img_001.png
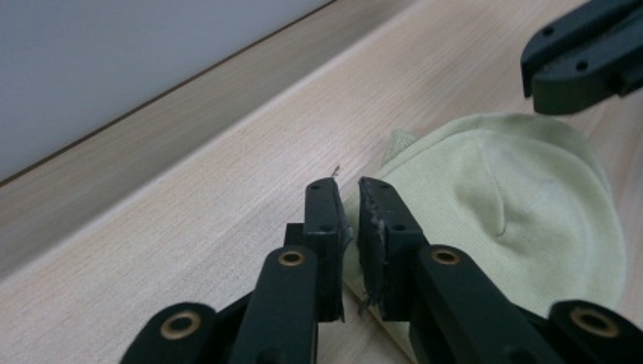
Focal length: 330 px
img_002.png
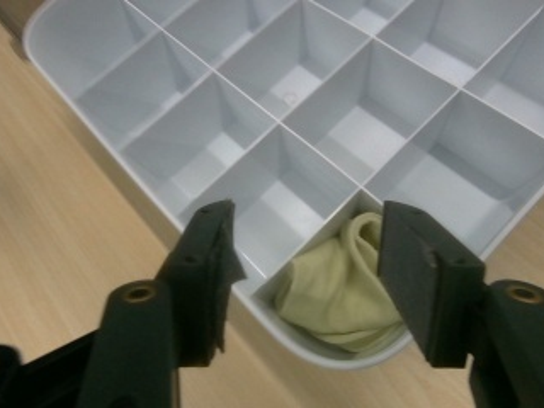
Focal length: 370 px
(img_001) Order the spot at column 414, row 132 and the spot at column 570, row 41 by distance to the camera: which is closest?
the spot at column 570, row 41
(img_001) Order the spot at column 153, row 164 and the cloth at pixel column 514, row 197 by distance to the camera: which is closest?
the cloth at pixel column 514, row 197
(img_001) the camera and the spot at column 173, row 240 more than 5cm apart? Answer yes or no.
yes
